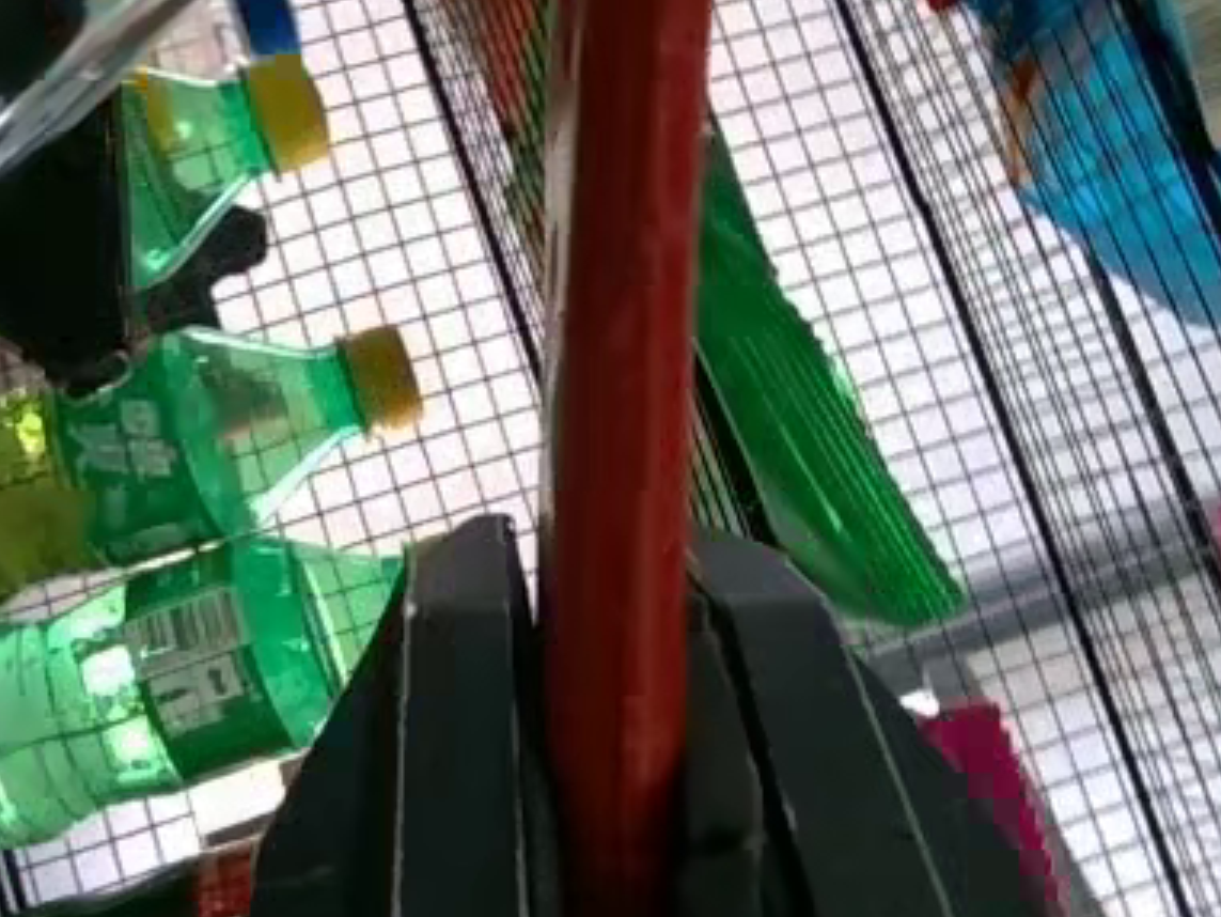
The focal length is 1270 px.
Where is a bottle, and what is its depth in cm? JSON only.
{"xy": [209, 665], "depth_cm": 32.1}
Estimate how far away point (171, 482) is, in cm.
33.3
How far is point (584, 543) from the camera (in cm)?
6.5
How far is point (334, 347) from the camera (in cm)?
36.4
